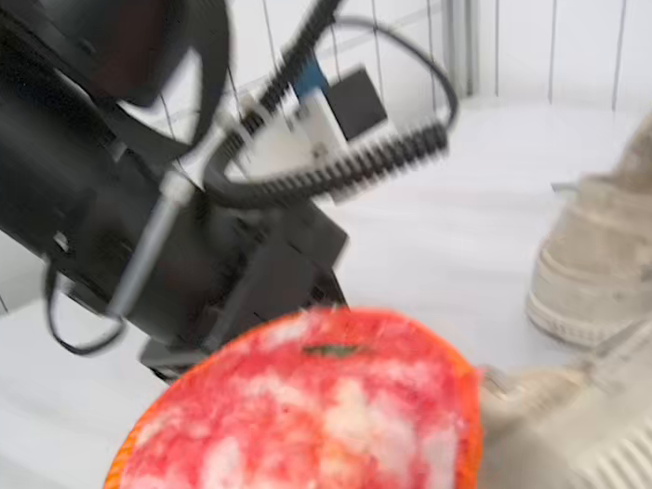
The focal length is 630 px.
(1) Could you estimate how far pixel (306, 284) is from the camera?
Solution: 23.5 centimetres
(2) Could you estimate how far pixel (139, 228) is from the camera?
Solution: 21.6 centimetres
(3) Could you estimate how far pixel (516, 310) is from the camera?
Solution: 46.8 centimetres
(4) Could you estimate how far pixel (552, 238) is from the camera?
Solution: 41.4 centimetres
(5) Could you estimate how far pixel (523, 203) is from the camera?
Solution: 62.9 centimetres
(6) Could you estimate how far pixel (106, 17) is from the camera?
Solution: 19.7 centimetres
